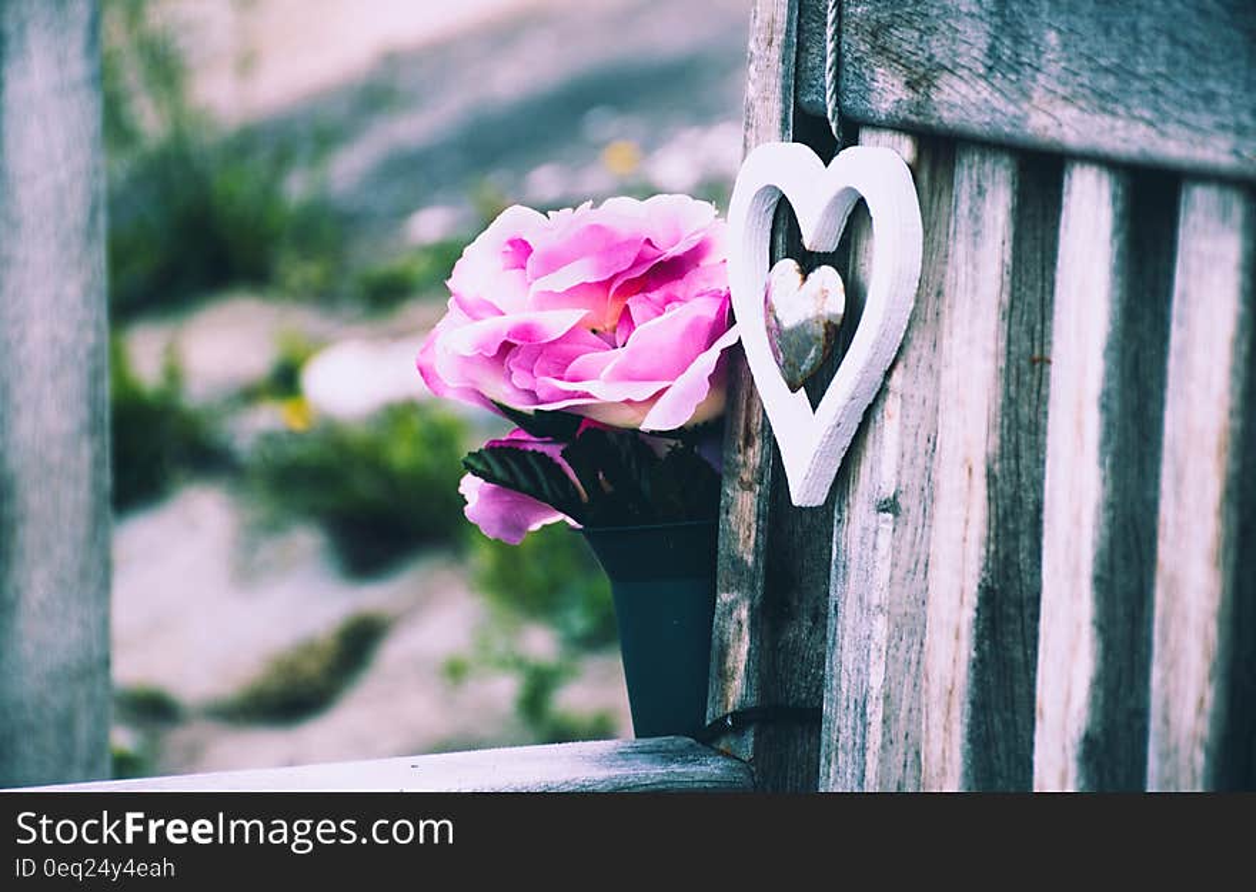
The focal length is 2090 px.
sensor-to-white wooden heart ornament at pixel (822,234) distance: 0.74 metres
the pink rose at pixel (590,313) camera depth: 0.82 metres
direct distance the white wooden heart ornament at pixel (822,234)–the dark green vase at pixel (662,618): 0.18 metres
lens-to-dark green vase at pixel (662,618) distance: 0.84 metres
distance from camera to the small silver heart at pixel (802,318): 0.74 metres
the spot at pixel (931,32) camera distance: 0.70 metres
